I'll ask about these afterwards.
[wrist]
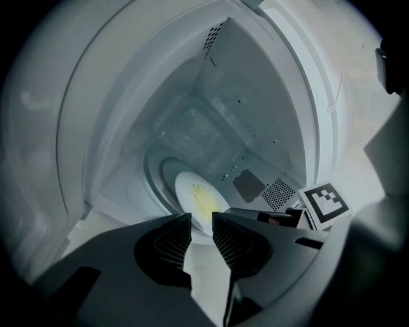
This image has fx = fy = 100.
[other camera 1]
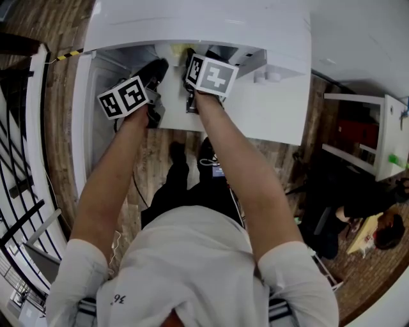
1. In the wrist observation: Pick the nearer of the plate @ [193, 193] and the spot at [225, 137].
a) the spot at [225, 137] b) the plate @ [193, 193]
b
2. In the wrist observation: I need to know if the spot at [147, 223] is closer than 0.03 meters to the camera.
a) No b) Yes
a
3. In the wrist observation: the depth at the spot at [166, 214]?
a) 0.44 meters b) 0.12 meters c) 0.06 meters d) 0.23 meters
b
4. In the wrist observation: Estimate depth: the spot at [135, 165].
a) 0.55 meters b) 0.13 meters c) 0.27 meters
b
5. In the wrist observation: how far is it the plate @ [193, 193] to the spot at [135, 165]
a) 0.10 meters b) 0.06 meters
a
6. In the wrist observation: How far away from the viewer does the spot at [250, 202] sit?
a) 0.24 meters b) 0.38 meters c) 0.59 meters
a
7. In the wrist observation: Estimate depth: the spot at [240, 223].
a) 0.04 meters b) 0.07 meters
b
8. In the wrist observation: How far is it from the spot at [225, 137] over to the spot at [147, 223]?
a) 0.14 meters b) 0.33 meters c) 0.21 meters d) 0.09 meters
b
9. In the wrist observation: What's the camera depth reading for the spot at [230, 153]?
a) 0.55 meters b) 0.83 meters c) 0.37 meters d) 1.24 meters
c
